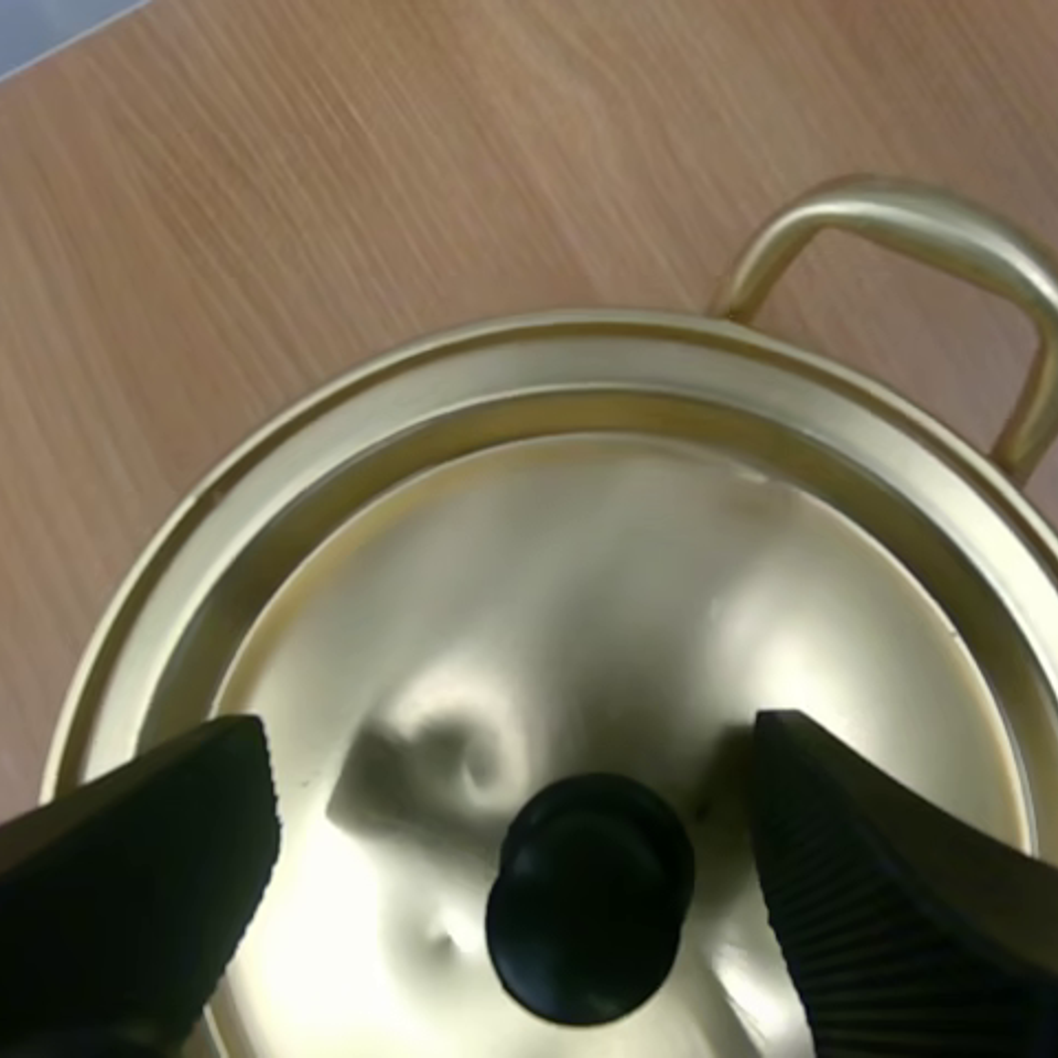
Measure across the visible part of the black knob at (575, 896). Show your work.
True size ≈ 2.5 cm
Endpoints: (497, 876), (681, 924)
Size in pixels = √((681 - 497)² + (924 - 876)²) = 190 px
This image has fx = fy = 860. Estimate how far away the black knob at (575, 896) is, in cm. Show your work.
Distance from the camera = focal length × true size / size in pixels = 860 × 2.5 / 190 = 11.3 cm
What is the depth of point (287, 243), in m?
0.23
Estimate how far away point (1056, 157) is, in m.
0.21
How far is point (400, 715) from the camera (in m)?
0.14
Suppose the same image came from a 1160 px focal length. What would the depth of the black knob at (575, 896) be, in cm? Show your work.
Distance from the camera = focal length × true size / size in pixels = 1160 × 2.5 / 190 = 15.3 cm
